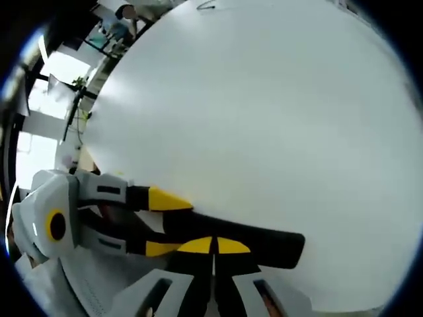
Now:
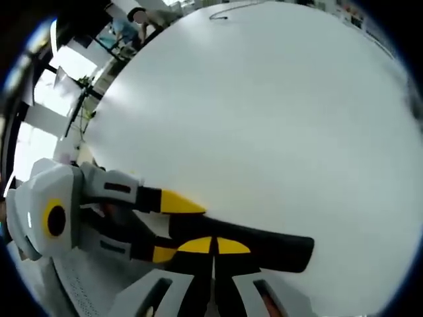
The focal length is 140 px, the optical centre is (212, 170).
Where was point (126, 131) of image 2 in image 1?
[121, 130]
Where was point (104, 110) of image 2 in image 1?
[99, 110]
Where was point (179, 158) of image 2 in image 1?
[170, 155]
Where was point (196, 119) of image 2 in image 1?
[185, 114]
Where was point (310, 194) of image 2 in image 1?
[302, 189]
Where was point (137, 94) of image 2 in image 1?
[130, 91]
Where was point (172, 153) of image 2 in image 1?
[164, 150]
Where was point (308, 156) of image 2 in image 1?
[300, 149]
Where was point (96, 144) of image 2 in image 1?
[94, 144]
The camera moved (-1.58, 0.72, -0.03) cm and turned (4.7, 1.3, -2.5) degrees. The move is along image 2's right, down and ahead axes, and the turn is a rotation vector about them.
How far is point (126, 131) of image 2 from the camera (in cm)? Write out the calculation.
Match in image 1: (121, 130)
Lens distortion: too large to triangulate
Depth by eye ≈ 24.6 cm
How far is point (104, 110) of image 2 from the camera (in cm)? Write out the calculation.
Match in image 1: (99, 110)
Lens distortion: too large to triangulate
Depth by eye ≈ 36.7 cm
